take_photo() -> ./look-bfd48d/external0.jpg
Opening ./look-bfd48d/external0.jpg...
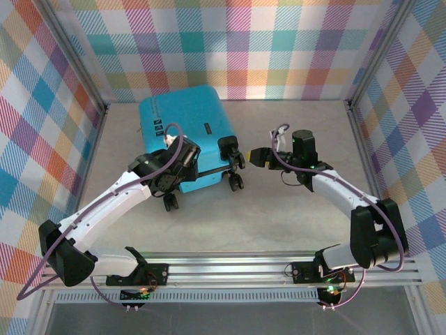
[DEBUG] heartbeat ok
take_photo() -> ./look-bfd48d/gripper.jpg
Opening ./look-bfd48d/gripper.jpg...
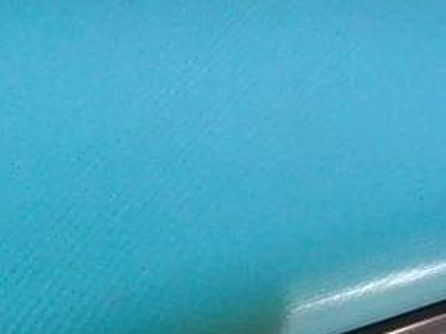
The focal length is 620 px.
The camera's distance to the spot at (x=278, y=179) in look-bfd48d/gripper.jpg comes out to 9 cm.
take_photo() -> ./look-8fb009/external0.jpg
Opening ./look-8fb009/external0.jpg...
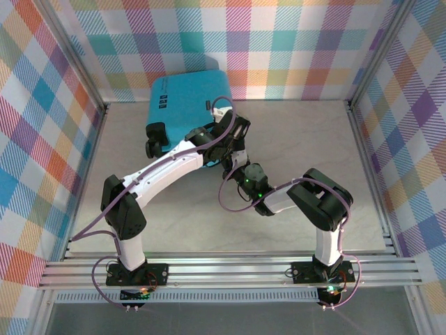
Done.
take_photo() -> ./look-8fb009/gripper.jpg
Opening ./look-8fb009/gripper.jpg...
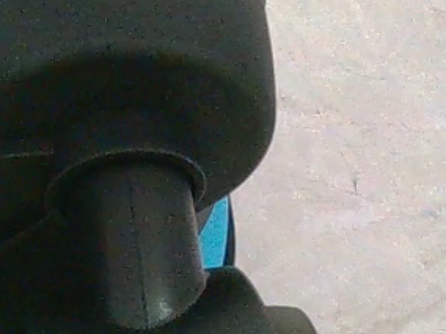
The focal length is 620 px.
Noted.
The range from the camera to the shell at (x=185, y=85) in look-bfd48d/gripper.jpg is 9 cm.
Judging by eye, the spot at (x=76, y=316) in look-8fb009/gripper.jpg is 7 cm from the camera.
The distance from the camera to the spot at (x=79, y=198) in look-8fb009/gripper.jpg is 7 cm.
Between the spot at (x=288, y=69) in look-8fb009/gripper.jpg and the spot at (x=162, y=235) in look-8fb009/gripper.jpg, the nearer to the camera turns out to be the spot at (x=162, y=235) in look-8fb009/gripper.jpg.
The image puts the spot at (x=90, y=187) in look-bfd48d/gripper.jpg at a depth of 8 cm.
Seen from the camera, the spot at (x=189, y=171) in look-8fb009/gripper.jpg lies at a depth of 7 cm.
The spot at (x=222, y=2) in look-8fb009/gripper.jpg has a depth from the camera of 7 cm.
